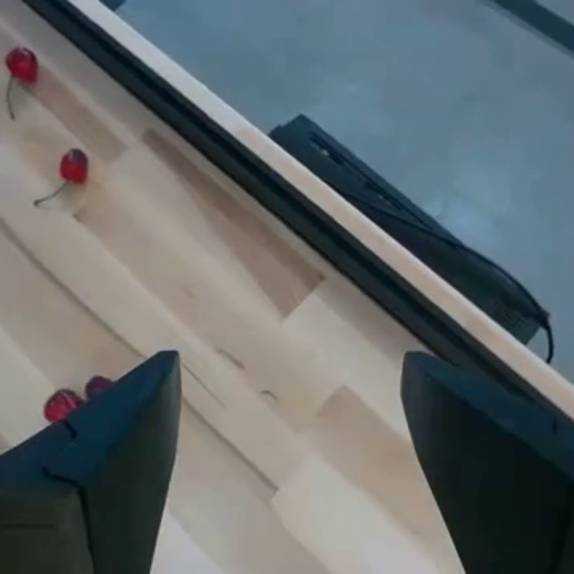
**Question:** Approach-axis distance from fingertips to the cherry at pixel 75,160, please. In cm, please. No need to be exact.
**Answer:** Around 28 cm forward.

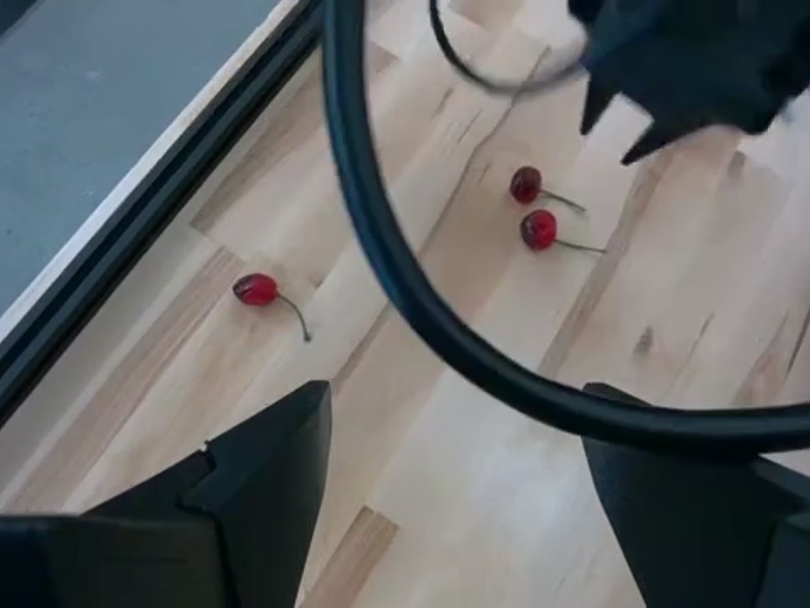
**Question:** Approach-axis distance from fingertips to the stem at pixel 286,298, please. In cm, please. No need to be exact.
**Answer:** Around 21 cm forward.

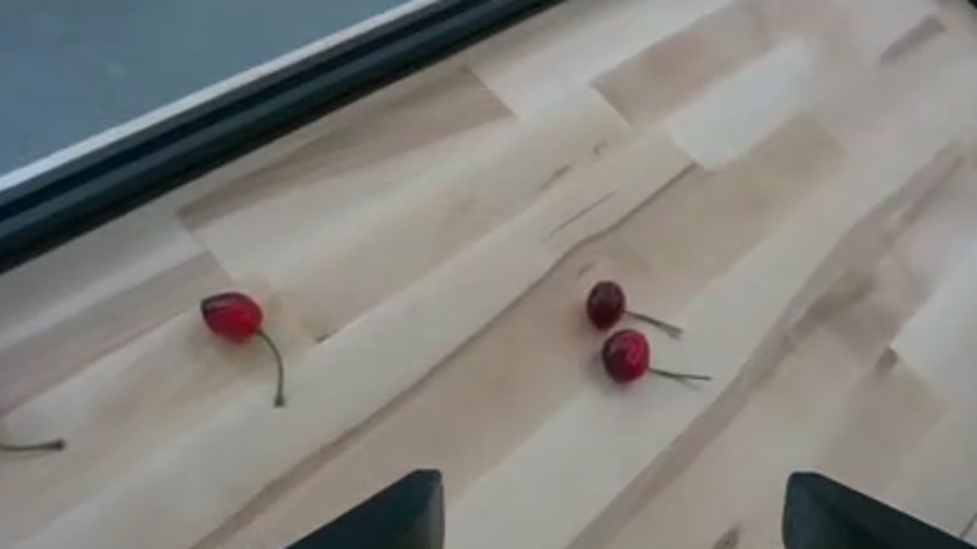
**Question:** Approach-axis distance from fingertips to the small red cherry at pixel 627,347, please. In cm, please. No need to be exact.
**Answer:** Around 23 cm forward.

